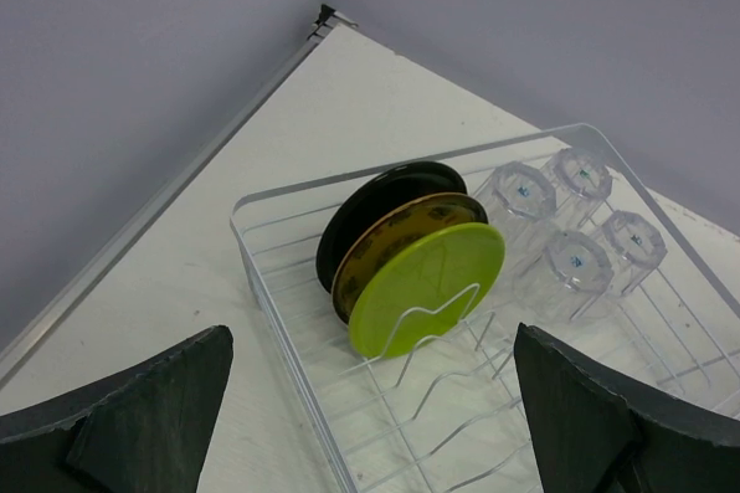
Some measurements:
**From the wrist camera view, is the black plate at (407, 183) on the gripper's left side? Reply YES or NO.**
NO

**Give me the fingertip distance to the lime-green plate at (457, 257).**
24.0 cm

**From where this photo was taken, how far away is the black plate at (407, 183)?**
37.2 cm

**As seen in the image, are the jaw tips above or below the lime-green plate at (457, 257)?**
below

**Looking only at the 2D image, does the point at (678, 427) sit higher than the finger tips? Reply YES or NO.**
NO

